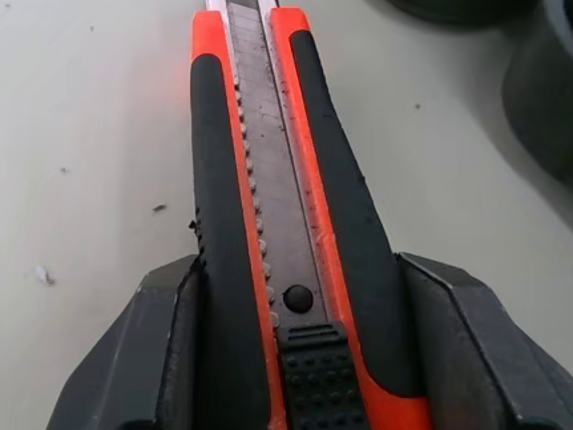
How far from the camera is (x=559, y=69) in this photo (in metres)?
0.109

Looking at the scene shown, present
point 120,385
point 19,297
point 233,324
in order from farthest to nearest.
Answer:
point 19,297 > point 233,324 > point 120,385

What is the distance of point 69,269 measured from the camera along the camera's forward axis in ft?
0.349

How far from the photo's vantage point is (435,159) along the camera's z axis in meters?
0.124

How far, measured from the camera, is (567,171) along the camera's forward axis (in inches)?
4.44

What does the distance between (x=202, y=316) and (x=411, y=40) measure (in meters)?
0.100

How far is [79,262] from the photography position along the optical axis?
0.352 feet

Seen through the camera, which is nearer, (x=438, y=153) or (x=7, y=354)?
(x=7, y=354)

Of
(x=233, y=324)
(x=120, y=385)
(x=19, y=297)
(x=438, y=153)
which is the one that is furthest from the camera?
(x=438, y=153)

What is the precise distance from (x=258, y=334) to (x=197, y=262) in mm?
18

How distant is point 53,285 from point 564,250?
10.6 cm

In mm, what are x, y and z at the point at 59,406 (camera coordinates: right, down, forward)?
(-27, 22, 59)

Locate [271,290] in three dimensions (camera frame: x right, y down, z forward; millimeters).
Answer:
(-3, 12, 86)

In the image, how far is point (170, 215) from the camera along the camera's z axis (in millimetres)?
116

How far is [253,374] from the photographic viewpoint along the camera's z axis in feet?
0.253

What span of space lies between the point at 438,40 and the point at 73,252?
0.107 m

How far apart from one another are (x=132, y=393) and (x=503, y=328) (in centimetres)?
4.7

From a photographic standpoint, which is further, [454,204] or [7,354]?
[454,204]

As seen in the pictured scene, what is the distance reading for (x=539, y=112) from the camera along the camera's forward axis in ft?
0.379

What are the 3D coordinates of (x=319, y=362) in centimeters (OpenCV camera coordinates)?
(0.5, 2.2, 7.7)

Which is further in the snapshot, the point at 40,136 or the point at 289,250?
the point at 40,136

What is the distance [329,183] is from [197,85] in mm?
37

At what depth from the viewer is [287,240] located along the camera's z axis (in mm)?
92
